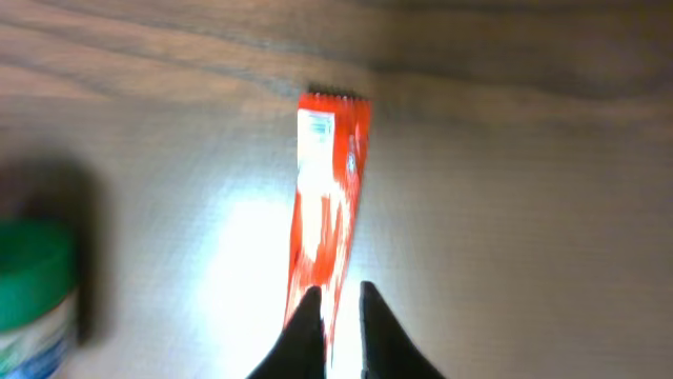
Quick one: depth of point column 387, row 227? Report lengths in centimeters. About 16.8 cm
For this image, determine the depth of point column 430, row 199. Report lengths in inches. About 6.4 in
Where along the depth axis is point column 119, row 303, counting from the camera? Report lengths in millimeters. About 184 mm
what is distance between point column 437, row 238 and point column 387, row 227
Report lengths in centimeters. About 2.6 cm
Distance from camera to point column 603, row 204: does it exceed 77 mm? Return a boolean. True
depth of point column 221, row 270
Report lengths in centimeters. About 17.7 cm
